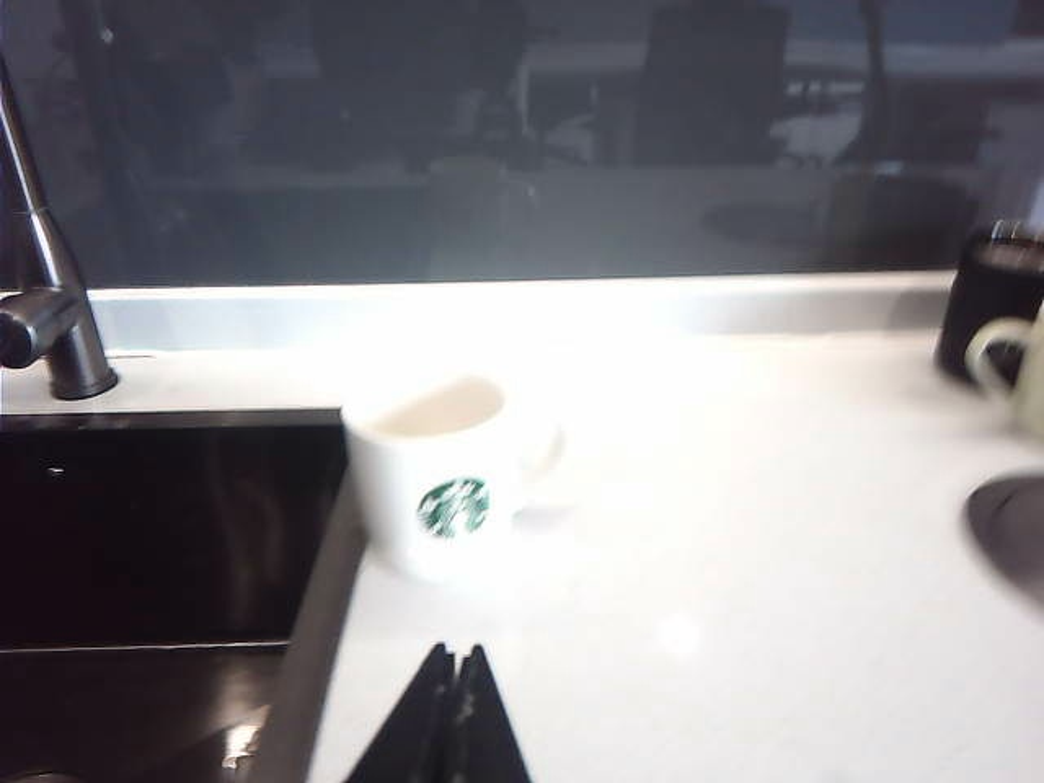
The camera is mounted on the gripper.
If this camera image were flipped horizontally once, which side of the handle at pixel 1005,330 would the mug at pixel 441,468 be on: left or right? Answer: right
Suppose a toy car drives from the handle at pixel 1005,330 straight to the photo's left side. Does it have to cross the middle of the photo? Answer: yes
